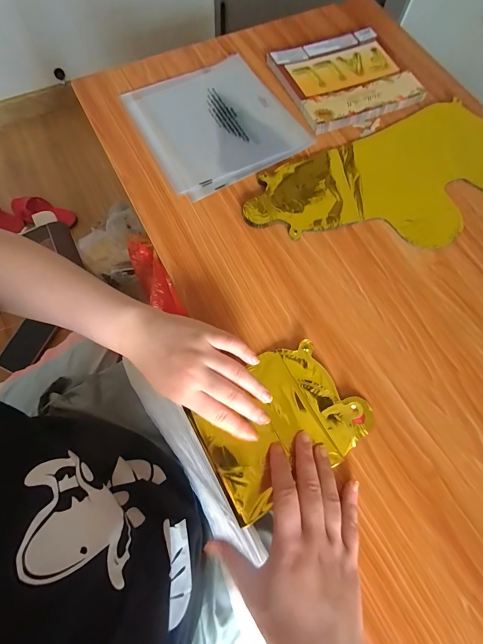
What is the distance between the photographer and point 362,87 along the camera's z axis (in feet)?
1.501

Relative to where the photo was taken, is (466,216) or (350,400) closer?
(350,400)

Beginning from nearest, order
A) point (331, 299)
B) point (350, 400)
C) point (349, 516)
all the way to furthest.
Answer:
point (349, 516) < point (350, 400) < point (331, 299)

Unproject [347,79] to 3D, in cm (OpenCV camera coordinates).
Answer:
(16.1, -36.6, 46.1)

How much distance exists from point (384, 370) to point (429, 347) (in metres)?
0.064

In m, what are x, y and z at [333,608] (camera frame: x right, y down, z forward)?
(0.068, 0.213, 0.226)

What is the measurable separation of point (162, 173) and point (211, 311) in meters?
0.218

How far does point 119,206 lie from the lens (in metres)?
1.028

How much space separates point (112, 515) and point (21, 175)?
6.010ft

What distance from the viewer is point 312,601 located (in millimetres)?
224

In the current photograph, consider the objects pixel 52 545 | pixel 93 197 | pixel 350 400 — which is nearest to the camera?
pixel 52 545

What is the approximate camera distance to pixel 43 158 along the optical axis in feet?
4.950

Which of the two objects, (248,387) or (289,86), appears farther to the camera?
(289,86)

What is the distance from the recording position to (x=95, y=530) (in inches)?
10.19

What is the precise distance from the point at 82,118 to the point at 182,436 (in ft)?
5.309

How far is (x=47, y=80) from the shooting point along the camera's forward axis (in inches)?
53.83

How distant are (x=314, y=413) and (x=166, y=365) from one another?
0.159 metres

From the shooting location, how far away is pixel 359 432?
1.019ft

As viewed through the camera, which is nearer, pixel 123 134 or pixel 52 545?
pixel 52 545

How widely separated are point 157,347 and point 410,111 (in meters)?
0.511

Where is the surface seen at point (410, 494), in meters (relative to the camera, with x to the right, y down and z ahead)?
(0.165, 0.168, 0.297)

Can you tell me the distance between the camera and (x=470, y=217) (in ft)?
1.331

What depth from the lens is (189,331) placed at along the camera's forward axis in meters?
0.299
